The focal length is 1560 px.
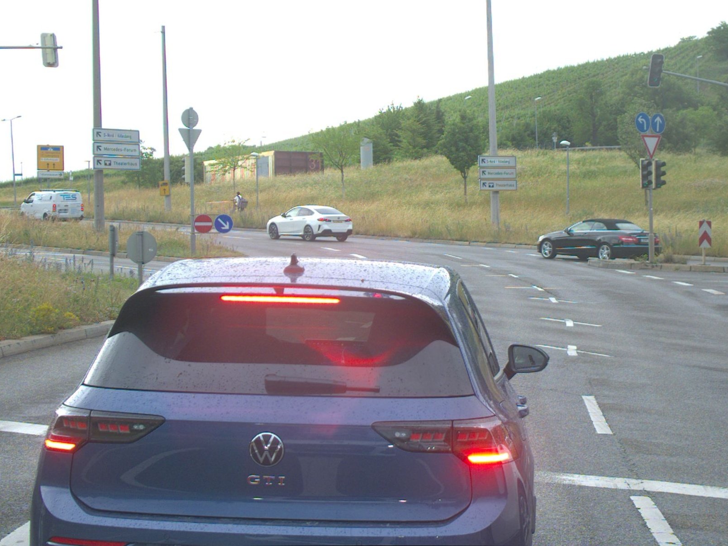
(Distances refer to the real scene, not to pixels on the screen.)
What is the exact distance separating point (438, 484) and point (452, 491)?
0.17 feet

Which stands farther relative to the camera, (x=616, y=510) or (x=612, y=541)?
(x=616, y=510)

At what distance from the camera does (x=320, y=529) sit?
4837 mm

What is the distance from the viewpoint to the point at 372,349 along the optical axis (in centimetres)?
496

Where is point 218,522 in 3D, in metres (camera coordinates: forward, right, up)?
(4.84, -0.45, -0.77)

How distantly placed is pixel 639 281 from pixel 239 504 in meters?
32.2

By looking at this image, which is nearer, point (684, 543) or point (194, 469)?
point (194, 469)

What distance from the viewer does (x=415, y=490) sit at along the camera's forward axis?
4.87m

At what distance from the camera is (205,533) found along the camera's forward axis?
4.86 meters

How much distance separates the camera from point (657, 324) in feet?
83.0

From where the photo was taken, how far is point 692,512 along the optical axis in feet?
30.3

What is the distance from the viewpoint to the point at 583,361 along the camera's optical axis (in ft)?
62.8

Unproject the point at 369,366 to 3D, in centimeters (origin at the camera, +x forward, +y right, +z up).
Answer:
(487, 2, -29)

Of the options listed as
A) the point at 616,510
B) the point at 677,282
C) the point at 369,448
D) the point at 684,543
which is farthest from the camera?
the point at 677,282

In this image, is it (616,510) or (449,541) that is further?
(616,510)

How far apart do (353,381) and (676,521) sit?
4.34m

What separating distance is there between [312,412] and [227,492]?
14.4 inches

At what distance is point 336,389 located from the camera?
16.2 ft

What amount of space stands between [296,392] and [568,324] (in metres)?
20.8

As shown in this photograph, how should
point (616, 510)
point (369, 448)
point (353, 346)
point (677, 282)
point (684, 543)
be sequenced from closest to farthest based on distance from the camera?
1. point (369, 448)
2. point (353, 346)
3. point (684, 543)
4. point (616, 510)
5. point (677, 282)

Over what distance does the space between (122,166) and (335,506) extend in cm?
5467

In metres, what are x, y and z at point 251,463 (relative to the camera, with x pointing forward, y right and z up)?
(4.86, -0.35, -0.59)

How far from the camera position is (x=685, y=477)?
1062cm
